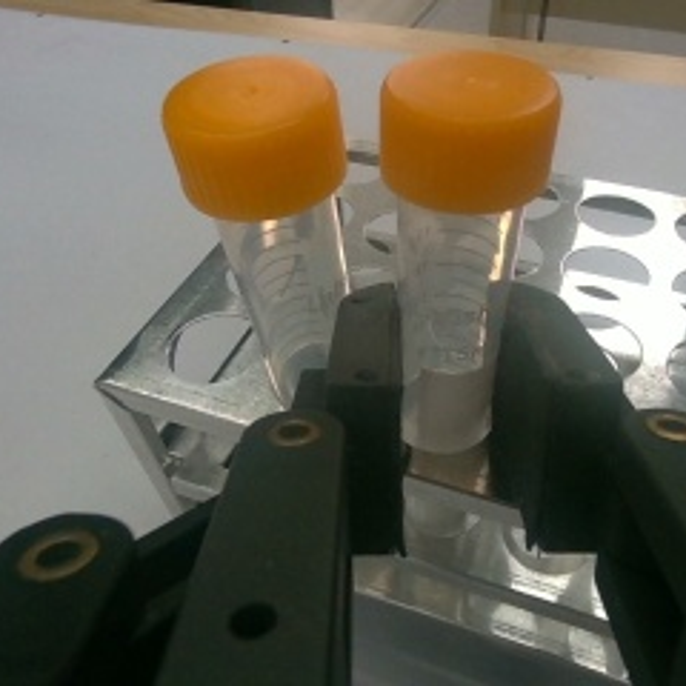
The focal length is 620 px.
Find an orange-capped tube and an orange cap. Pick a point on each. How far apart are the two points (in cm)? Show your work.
Orange-capped tube: at (473, 104), depth ≈ 5.9 cm
Orange cap: at (252, 132), depth ≈ 6.7 cm
Offset in the image plane ≈ 2.3 cm
Depth offset = 6.7 - 5.9 = 0.8 cm
Total distance = √(offset in the image plane² + depth offset²) = √(2.3² + 0.8²) = 2.4 cm
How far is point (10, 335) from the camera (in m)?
0.23
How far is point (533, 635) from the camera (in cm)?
13.3
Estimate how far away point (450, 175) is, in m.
0.06
